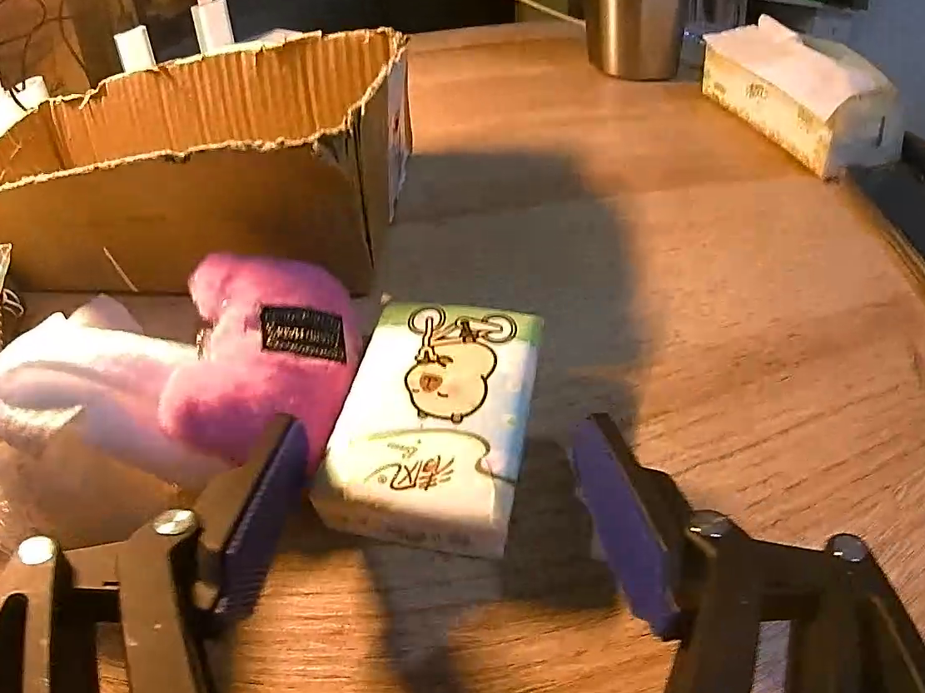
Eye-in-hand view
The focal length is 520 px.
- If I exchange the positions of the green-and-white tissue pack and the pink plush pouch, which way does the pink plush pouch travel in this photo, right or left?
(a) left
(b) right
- b
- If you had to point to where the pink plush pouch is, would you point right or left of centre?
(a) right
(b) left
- b
